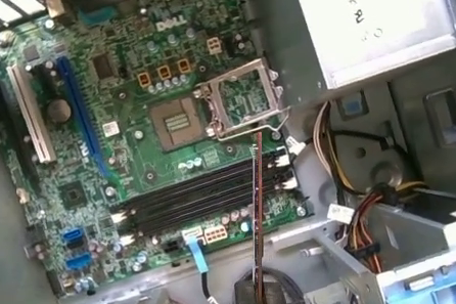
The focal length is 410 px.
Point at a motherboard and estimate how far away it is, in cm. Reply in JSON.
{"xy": [125, 109], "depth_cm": 36.1}
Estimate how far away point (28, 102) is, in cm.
34.4
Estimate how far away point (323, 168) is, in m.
0.38
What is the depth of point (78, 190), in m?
0.36
